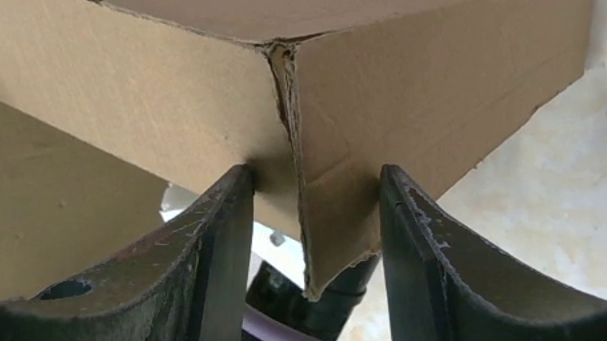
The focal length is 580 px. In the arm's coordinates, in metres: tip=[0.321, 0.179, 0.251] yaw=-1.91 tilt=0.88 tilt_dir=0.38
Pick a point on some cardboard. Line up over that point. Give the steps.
Cardboard: at (326, 53)
Where the gripper would land: (317, 173)
Gap right in the image ≈ 0.011 m
Gap up in the image ≈ 0.034 m
Image right, in the arm's axes = (cos(yaw), sin(yaw)) = (cos(-1.91), sin(-1.91)) = (-0.333, -0.943)
Image up, in the arm's axes = (-sin(yaw), cos(yaw)) = (0.943, -0.333)
Move = gap right · image right + gap up · image up = 0.011 · (-0.333, -0.943) + 0.034 · (0.943, -0.333) = (0.028, -0.022) m
New position = tip + move = (0.321, 0.179) + (0.028, -0.022) = (0.349, 0.157) m
Distance to move = √(0.028² + (-0.022)²) = 0.036 m
Lined up to begin with (within 0.02 m)? 0.036 ≥ 0.02, so no
